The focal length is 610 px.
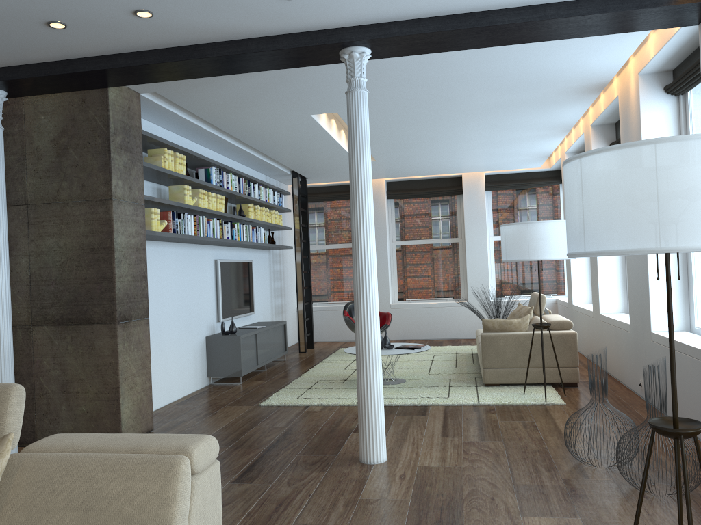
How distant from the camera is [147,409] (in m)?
5.27

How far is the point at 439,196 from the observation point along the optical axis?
11406 millimetres

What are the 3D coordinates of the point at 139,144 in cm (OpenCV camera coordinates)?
(-186, -104, 534)

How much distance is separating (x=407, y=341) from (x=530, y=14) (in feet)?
25.6

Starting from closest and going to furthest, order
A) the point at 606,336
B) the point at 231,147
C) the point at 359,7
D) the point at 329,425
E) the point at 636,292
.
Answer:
1. the point at 359,7
2. the point at 329,425
3. the point at 636,292
4. the point at 606,336
5. the point at 231,147

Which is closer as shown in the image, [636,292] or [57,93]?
[57,93]

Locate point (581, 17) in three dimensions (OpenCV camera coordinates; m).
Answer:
(1.47, -1.56, 3.87)

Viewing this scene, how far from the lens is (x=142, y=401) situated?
5.20 metres

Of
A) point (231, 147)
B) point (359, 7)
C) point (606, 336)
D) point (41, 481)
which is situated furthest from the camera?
point (231, 147)

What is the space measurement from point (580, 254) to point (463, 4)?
2317 millimetres

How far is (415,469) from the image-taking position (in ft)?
13.3

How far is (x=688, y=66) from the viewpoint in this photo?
504 cm

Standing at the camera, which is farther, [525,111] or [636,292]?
[525,111]

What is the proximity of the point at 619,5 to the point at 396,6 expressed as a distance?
1.40 meters

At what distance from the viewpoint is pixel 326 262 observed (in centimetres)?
1186

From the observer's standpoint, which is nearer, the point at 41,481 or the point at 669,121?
the point at 41,481

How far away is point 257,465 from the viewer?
14.0 feet

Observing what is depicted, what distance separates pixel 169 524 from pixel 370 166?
2.80 meters

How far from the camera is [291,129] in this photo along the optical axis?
6.99 metres

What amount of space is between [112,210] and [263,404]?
2.49m

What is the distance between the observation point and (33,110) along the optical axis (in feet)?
16.5

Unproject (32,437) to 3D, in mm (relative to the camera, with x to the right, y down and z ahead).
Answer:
(-2626, 1444, 5013)

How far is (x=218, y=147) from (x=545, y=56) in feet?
14.5
